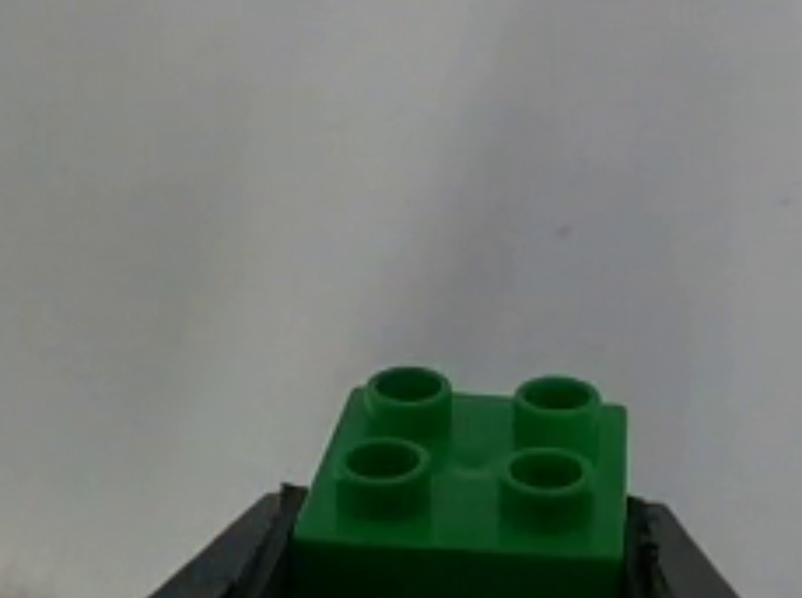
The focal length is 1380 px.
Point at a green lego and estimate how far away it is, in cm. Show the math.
Pixel: (457, 547)
Edge pixels: (296, 528), (621, 550)
Size in pixels = √((621 - 296)² + (550 - 528)²) = 326 px
Actual size ≈ 3.1 cm
Distance = focal length × actual size / size in pixels = 1380 × 3.1 / 326 = 13.1 cm
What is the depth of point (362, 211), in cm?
37.2
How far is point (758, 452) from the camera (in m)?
0.390
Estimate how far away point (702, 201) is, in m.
0.396
